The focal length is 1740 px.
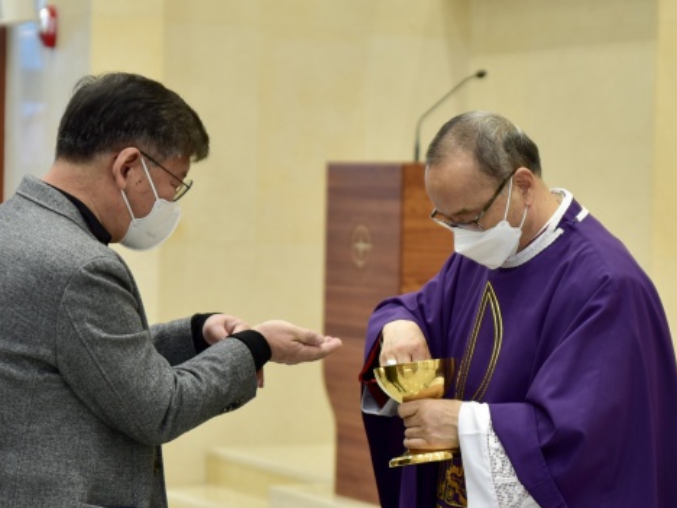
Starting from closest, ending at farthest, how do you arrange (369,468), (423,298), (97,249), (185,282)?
(97,249) → (423,298) → (369,468) → (185,282)

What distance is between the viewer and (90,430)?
2740 millimetres

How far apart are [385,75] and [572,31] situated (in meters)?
1.26

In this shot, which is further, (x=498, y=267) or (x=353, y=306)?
(x=353, y=306)

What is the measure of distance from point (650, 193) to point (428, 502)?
4285 mm

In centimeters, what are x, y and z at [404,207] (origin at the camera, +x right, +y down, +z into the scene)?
(26, -18, 675)

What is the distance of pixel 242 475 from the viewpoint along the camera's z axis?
8.25 m

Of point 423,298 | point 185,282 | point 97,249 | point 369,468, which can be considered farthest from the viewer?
point 185,282

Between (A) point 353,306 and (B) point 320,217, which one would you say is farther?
(B) point 320,217

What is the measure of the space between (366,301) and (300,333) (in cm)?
392

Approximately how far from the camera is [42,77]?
8.75 m

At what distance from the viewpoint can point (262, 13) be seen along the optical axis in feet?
28.5

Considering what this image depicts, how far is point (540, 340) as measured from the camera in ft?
10.2

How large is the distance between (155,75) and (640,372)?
5.49 metres

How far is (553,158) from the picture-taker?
7973mm

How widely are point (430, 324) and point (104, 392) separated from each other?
2.90 feet

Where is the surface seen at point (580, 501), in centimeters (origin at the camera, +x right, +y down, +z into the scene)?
(42, 43, 298)

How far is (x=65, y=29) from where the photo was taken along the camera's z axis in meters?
8.52

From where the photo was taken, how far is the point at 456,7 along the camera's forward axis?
8.94m

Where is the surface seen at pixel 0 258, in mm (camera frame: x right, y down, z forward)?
(-526, 7, 2741)

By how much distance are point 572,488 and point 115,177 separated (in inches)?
37.0

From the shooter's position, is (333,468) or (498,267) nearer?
(498,267)

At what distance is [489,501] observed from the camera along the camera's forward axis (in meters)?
2.99
